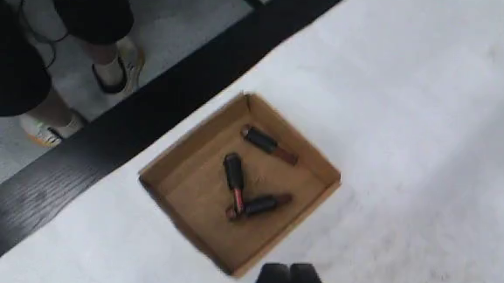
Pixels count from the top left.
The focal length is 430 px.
object width the cardboard box at (185,180):
6.4 inches
the cardboard box at (185,180) range from camera:
18.7 inches
